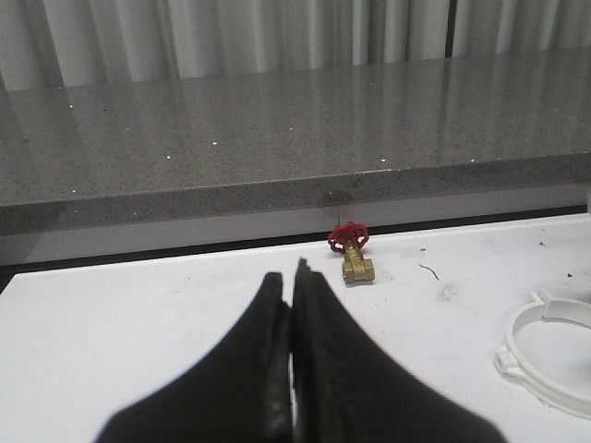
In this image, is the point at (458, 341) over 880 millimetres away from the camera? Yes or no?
no
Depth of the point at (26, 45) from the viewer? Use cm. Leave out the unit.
106.5
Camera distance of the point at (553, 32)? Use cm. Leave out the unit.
119.5
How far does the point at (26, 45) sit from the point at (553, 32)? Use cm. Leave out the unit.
131.3
